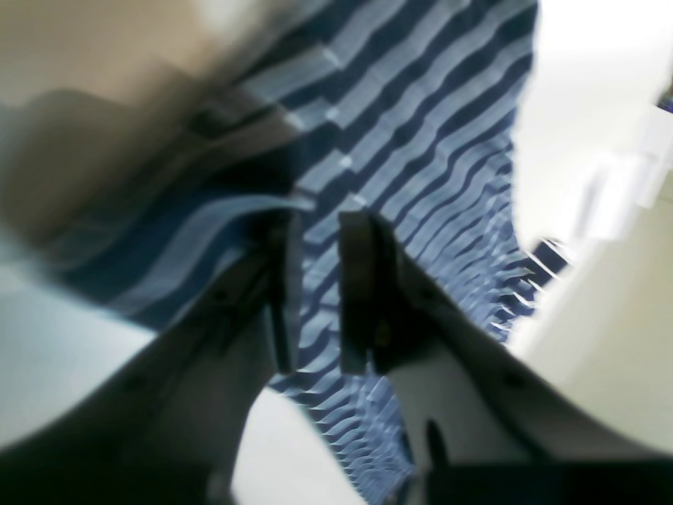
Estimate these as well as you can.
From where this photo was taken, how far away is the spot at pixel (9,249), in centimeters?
11cm from the camera.
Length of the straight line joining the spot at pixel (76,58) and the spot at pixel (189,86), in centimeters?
Best guess: 3cm.
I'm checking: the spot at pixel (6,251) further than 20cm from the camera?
No
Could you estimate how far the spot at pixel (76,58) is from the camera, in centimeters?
The depth is 10cm.
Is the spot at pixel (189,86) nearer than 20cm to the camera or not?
Yes
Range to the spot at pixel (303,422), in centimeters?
Roughly 28cm from the viewpoint.
